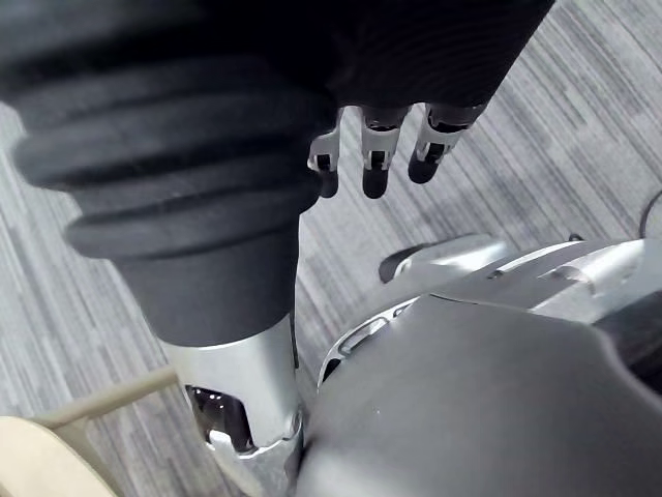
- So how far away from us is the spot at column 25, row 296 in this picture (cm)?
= 87.9
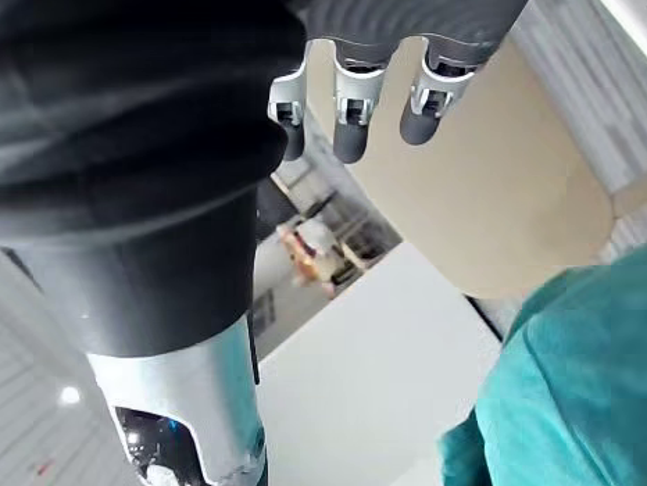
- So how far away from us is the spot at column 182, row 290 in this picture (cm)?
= 5.8
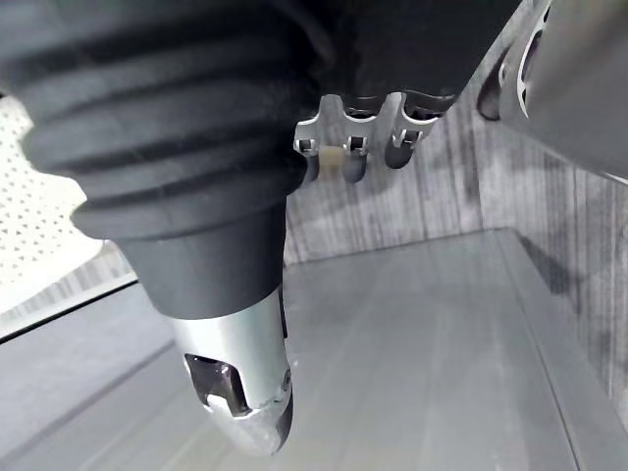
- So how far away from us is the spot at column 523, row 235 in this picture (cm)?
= 55.2
